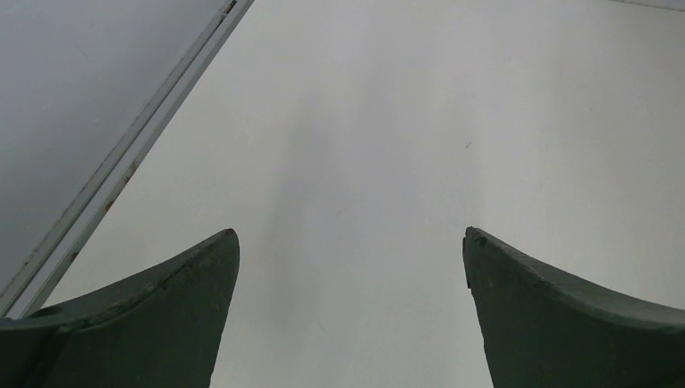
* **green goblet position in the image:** No green goblet visible.
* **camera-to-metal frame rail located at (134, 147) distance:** 0.32 m.
